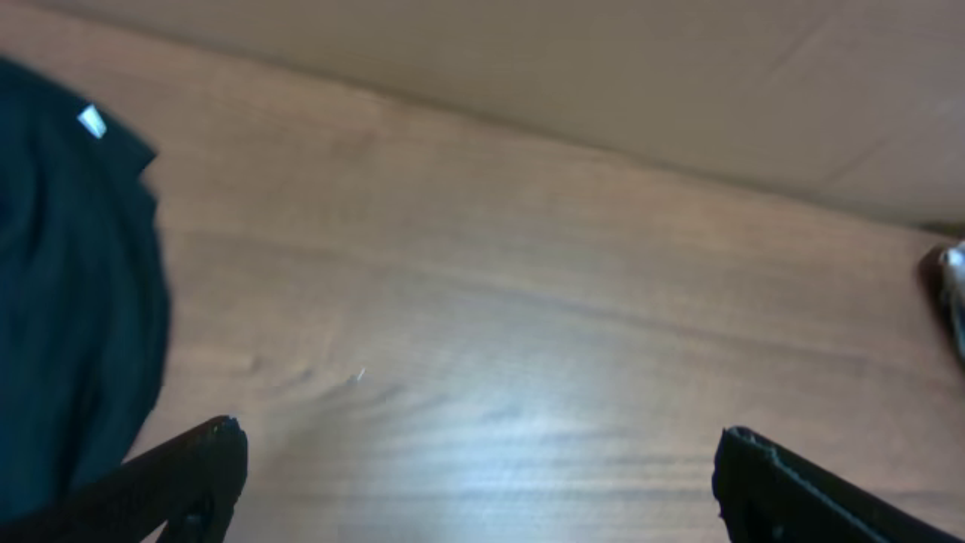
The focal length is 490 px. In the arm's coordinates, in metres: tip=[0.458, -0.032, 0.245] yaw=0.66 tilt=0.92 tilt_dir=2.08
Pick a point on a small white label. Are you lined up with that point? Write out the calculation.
Small white label: at (88, 118)
Going straight down, the gripper lands at: (406, 490)
Gap right in the picture ≈ -0.261 m
Gap up in the picture ≈ 0.252 m
Picture right, in the arm's axes = (cos(yaw), sin(yaw)) = (cos(0.66), sin(0.66)) = (0.790, 0.613)
Picture up, in the arm's axes = (-sin(yaw), cos(yaw)) = (-0.613, 0.790)
Move = gap right × picture right + gap up × picture up = -0.261 × (0.790, 0.613) + 0.252 × (-0.613, 0.790) = (-0.361, 0.039) m
Target = tip + move = (0.458, -0.032) + (-0.361, 0.039) = (0.097, 0.007) m
Distance to move = √((-0.361)² + 0.039²) = 0.363 m
Lined up (within 0.02 m)? 0.363 ≥ 0.02, so no
